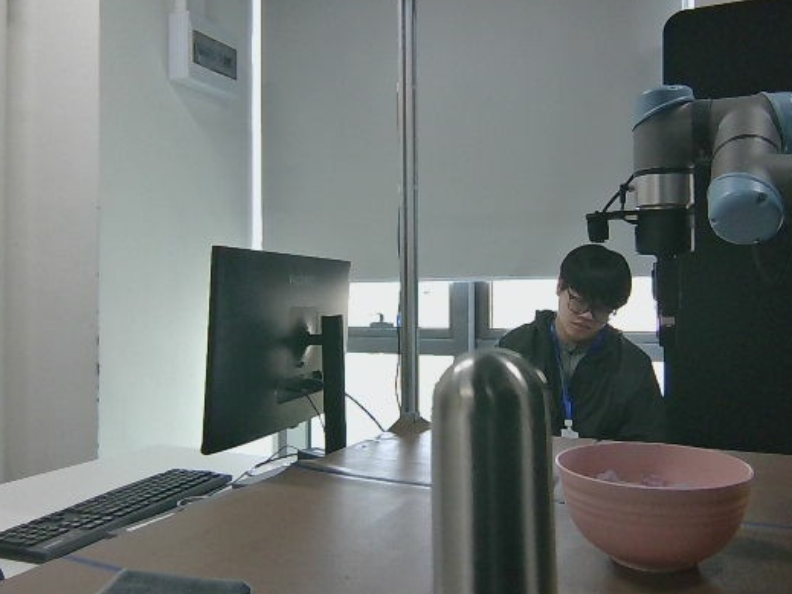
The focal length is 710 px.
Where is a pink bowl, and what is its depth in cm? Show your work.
Pixel: (664, 506)
Opposite edges: (566, 503), (743, 510)
Size in pixels = sqrt((743 - 566)**2 + (510 - 503)**2) = 177 px
Physical size ~ 16.3 cm
Depth = focal length * physical size / size in pixels = 710 * 16.3 / 177 = 65.4 cm
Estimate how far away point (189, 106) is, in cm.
266.4
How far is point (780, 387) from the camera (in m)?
2.03
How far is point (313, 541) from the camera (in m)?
0.79
